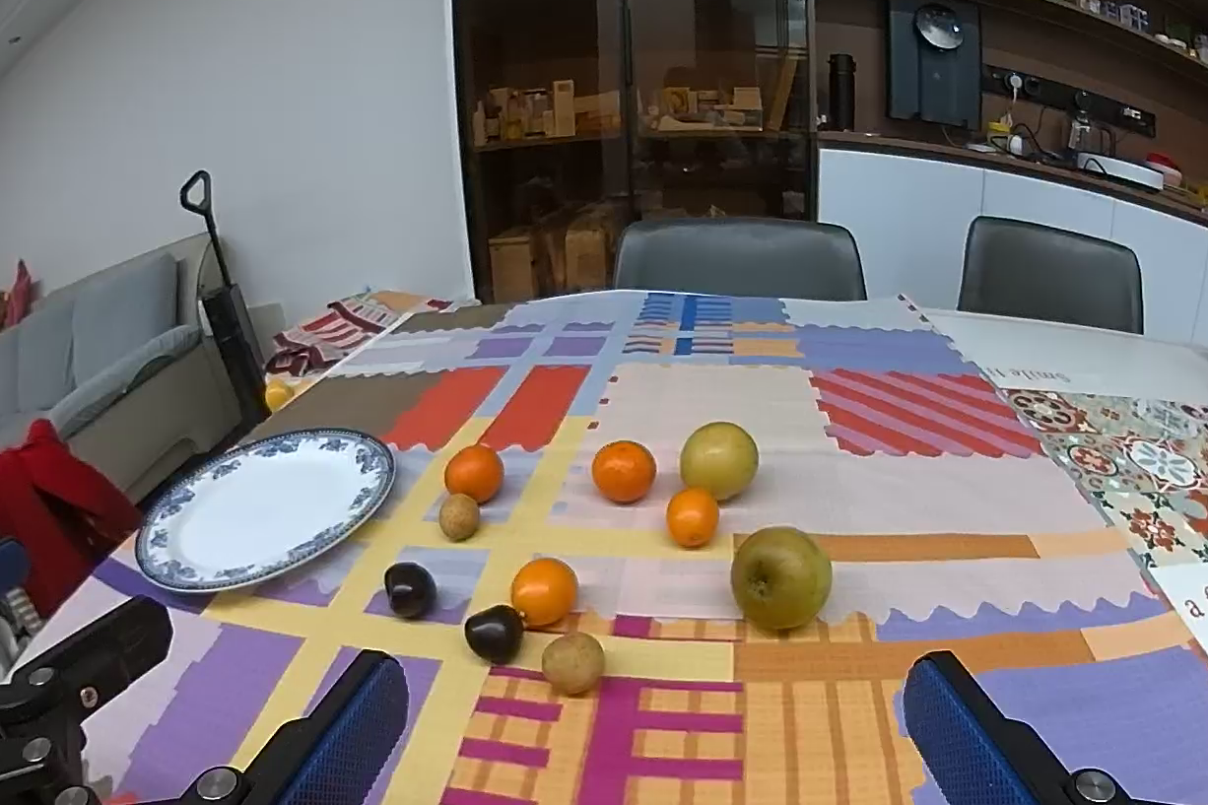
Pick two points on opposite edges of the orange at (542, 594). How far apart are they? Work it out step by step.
Physical span ≈ 3.3 cm
Opposite edges: (518, 611), (574, 573)
Apparent span = √((574 - 518)² + (611 - 573)²) = 68 px
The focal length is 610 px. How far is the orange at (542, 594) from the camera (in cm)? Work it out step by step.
Depth = focal length × physical span / apparent span = 610 × 3.3 / 68 = 29.6 cm
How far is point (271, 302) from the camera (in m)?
1.810
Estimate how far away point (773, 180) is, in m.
1.381
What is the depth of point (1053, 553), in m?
0.323
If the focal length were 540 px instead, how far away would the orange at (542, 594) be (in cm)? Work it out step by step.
Depth = focal length × physical span / apparent span = 540 × 3.3 / 68 = 26.2 cm
